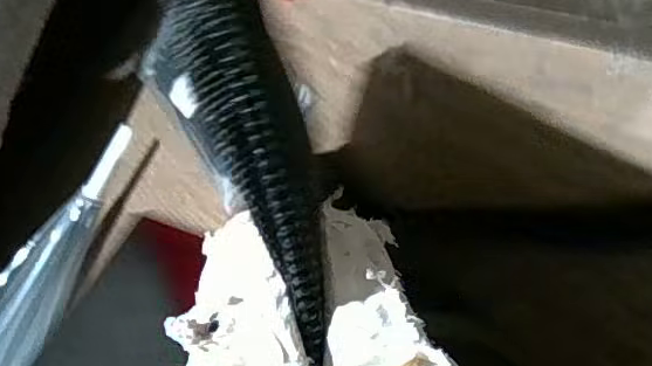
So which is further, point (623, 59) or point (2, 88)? Point (2, 88)
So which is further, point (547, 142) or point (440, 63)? Point (440, 63)
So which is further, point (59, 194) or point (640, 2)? Point (59, 194)
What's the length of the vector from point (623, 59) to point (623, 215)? 6.8 cm
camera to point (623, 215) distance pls 33.4 cm
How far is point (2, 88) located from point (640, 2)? 45.2 cm
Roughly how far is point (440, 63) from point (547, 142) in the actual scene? 8.7 cm
